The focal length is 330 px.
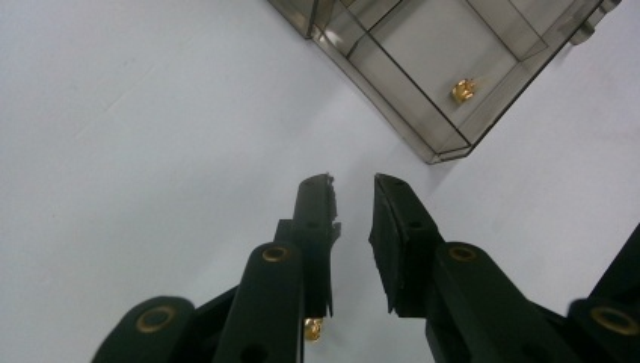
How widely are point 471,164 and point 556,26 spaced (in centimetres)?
9.0

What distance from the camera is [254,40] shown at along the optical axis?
0.501 ft

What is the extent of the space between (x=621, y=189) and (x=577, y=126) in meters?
0.04

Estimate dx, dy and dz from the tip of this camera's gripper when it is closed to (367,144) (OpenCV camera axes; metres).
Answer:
(0.013, -0.025, 0.044)

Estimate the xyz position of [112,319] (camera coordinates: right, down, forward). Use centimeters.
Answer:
(-8.5, 5.7, 13.3)

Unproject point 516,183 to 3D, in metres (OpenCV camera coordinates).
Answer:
(0.102, 0.001, 0.170)

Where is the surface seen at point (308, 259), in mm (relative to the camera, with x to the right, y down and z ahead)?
(-3, 17, 74)

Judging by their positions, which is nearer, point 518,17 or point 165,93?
point 165,93

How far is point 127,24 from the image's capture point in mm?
144

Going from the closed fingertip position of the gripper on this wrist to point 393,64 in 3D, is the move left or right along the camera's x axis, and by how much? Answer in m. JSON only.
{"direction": "right", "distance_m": 0.020}

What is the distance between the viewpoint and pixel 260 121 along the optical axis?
150 millimetres

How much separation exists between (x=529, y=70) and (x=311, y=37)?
103 millimetres

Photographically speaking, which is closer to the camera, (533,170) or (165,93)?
(165,93)

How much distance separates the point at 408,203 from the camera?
8.8cm

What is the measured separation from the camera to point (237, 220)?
0.14 m

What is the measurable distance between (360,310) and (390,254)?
0.254ft

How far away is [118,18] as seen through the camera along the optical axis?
0.471 feet

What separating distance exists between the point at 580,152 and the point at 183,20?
0.703 ft

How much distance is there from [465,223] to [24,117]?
7.95 inches

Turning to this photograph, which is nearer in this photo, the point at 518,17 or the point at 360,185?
the point at 360,185

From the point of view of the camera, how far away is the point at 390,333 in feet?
0.50

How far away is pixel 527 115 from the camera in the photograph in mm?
174

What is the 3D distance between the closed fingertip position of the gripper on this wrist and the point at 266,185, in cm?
4.9

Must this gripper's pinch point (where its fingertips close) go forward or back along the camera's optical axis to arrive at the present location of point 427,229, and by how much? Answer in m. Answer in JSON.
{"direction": "back", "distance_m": 0.037}

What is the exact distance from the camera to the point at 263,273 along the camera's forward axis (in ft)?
0.21
